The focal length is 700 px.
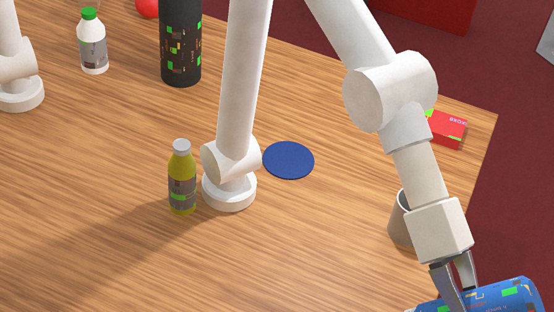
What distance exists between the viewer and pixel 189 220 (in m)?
1.263

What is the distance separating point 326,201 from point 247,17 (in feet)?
1.524

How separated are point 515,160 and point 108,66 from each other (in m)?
1.462

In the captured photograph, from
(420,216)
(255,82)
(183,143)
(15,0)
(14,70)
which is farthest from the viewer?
(15,0)

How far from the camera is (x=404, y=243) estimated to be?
4.141 feet

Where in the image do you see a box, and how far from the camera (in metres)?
[445, 128], 1.453 metres

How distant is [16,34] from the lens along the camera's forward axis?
4.365ft

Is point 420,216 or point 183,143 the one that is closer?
point 420,216

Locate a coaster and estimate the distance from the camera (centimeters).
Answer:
[288, 160], 138.4 centimeters

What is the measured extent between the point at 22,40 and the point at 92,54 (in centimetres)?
15.6

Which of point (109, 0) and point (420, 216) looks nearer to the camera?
point (420, 216)

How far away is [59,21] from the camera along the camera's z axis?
5.380 feet

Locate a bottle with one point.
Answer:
(182,178)

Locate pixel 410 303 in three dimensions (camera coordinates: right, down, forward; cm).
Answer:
(22.5, 24.6, 118.2)

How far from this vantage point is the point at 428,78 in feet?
2.690

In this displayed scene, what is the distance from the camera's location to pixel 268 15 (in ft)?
3.256

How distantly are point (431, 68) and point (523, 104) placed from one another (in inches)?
75.32

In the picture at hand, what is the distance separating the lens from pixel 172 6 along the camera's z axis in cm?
136.7

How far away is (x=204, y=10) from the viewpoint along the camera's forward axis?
2.836 m

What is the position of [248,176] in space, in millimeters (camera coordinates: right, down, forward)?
(-53, 38, 1302)
